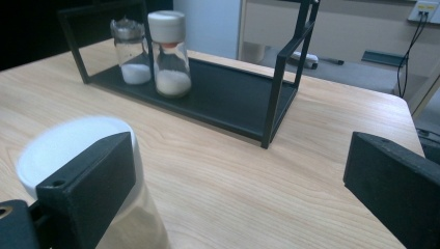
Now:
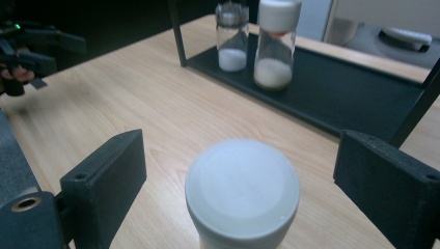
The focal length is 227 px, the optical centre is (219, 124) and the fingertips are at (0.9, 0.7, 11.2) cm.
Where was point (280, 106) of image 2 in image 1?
[182, 110]
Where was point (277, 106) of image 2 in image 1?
[179, 111]
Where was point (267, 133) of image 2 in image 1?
[168, 135]
